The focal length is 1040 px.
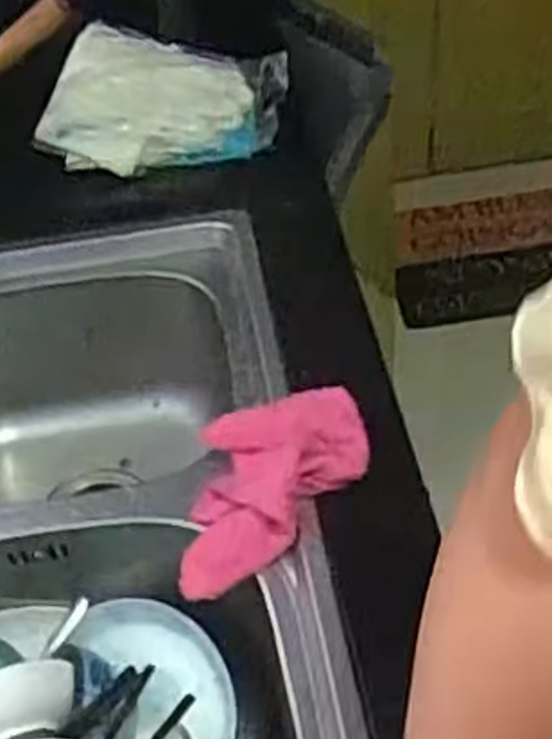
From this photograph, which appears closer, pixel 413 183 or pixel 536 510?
pixel 536 510

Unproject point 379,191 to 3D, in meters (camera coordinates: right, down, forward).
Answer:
(0.205, -0.352, 2.125)

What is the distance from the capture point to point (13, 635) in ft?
2.628

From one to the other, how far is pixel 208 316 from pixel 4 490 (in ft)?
0.926

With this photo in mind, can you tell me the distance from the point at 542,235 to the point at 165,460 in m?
1.258

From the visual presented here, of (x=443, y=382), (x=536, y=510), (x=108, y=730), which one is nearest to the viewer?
(x=536, y=510)

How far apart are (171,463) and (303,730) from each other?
1.451 feet

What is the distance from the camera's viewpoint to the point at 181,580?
2.402ft

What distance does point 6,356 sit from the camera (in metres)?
1.013

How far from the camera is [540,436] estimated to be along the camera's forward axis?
357 mm

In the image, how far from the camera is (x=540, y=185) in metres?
2.070

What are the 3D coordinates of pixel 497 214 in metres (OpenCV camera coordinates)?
(0.431, -0.299, 2.077)

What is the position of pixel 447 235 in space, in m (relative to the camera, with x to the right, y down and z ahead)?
(0.334, -0.258, 2.077)

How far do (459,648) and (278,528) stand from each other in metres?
0.333

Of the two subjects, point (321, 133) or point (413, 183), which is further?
point (413, 183)

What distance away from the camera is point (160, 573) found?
0.780 metres

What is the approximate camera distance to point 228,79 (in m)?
1.067

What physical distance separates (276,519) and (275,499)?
0.045ft

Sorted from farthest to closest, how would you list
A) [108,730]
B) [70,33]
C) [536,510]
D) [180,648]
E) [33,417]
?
[33,417] → [70,33] → [180,648] → [108,730] → [536,510]

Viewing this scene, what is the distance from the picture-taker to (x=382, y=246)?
7.129 ft

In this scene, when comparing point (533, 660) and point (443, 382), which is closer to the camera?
point (533, 660)

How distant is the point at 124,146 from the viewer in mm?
1048

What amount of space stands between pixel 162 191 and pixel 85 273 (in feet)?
0.447
